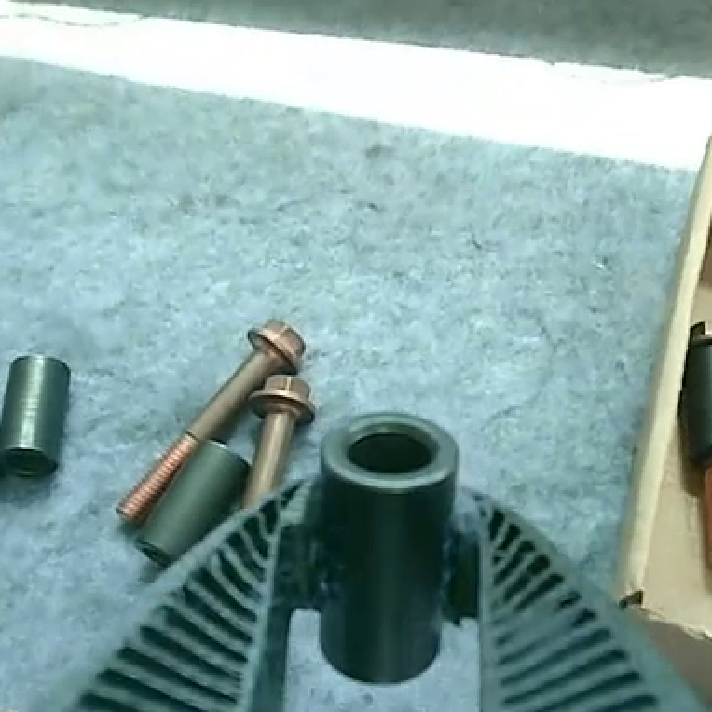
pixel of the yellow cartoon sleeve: Not found
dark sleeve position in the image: 384,591
